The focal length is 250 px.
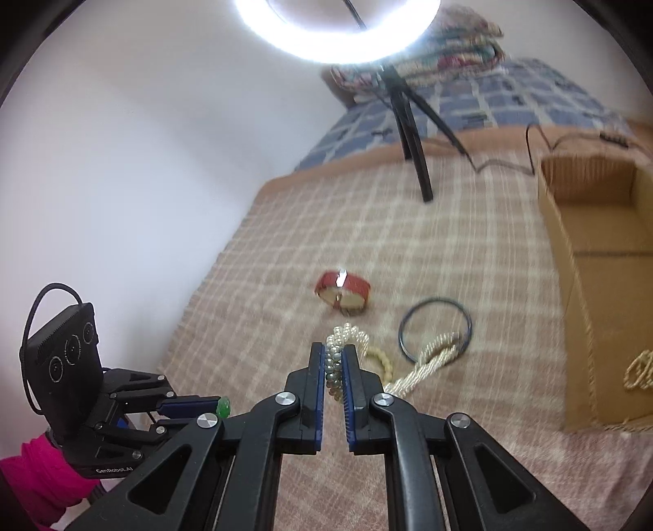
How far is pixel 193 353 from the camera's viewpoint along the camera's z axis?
414 millimetres

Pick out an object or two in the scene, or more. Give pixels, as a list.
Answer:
- pearls (338,360)
- lit ring lamp (338,36)

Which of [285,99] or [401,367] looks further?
[285,99]

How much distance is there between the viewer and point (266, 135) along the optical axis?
2.225 ft

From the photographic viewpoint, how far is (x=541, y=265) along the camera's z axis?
0.587ft

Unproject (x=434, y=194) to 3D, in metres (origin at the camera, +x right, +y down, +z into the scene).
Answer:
(0.150, -0.127, 0.319)

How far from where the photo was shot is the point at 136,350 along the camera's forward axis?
44.4cm

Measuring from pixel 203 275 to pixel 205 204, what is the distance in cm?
18.3

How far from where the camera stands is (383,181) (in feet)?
1.323

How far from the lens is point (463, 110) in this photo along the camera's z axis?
462mm

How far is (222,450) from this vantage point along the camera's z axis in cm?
5.8

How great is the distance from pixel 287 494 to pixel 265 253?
394 mm

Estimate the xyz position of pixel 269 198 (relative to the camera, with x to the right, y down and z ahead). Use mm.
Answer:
(-158, -230, 636)

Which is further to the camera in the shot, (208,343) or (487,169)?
(208,343)

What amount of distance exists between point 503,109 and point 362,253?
53.6 centimetres

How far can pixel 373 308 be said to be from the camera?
0.877 feet

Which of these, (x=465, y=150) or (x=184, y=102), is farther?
(x=184, y=102)

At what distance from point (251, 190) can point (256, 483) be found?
72.9 cm
